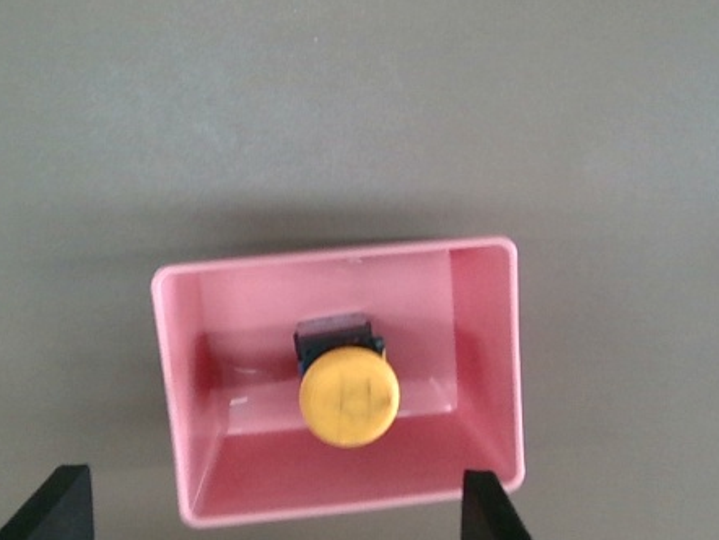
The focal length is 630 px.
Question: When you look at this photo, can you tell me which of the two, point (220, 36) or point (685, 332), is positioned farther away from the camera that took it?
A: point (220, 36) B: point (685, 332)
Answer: B

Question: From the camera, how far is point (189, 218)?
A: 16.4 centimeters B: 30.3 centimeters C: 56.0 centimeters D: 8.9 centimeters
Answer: B

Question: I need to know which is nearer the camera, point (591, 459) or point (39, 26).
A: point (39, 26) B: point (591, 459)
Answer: A

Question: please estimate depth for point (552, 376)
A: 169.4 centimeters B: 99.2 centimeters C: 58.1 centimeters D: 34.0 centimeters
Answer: D

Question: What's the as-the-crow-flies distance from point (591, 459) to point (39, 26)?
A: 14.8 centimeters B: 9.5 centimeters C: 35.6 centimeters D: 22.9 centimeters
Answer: C

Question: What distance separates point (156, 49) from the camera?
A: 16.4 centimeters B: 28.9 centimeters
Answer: B

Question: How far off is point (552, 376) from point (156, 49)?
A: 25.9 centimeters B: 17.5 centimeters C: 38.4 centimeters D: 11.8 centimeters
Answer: A

